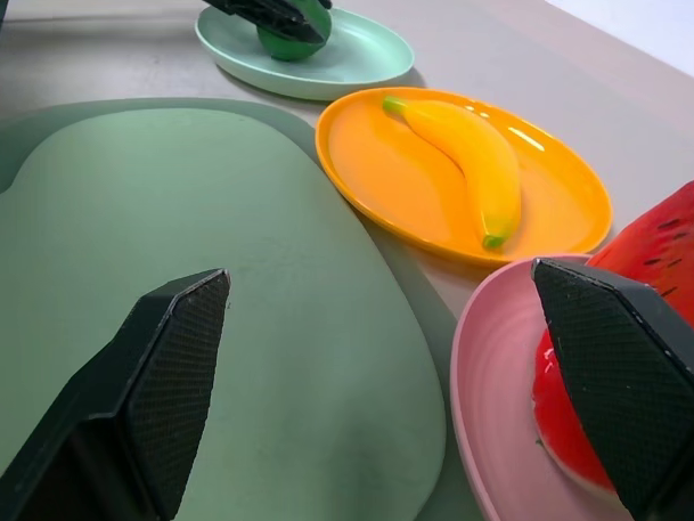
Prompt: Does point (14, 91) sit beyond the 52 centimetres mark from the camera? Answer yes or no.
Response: No

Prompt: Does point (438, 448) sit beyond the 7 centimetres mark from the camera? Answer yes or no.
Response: Yes

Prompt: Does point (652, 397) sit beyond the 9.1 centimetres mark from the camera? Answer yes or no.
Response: No

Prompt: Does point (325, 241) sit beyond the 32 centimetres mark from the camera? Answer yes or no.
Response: No

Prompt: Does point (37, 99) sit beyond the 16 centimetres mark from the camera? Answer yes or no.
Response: Yes

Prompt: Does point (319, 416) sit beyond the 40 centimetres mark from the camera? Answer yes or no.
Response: No

